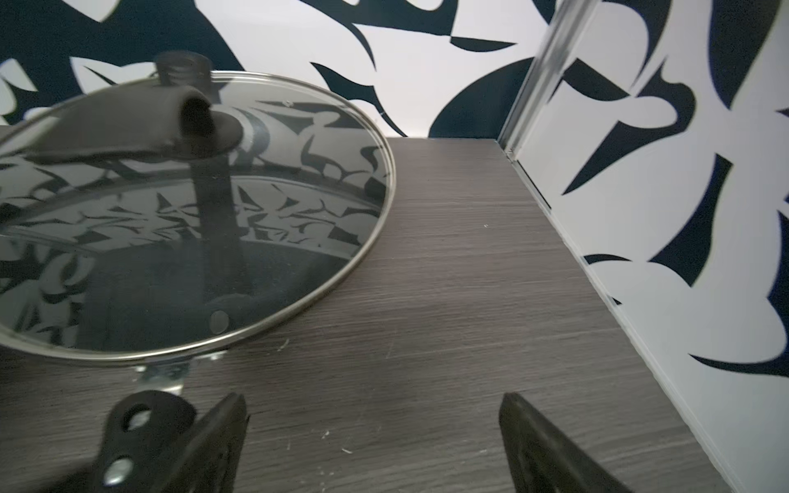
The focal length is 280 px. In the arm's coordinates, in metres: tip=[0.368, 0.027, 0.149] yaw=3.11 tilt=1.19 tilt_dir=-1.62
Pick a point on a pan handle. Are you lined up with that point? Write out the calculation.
Pan handle: at (140, 422)
Where the gripper would land if lowered straight down: (377, 458)
Gap right in the picture ≈ -0.104 m
Gap up in the picture ≈ 0.000 m
Picture right, in the arm's axes = (cos(yaw), sin(yaw)) = (cos(3.11), sin(3.11)) = (-1.000, 0.032)
Picture up, in the arm's axes = (-sin(yaw), cos(yaw)) = (-0.032, -1.000)
Move = gap right × picture right + gap up × picture up = -0.104 × (-1.000, 0.032) + 0.000 × (-0.032, -1.000) = (0.104, -0.003) m
Goal = tip + move = (0.368, 0.027) + (0.104, -0.003) = (0.472, 0.024) m
Distance to move = √(0.104² + (-0.003)²) = 0.104 m
Lined up (within 0.02 m)? 0.104 ≥ 0.02, so no
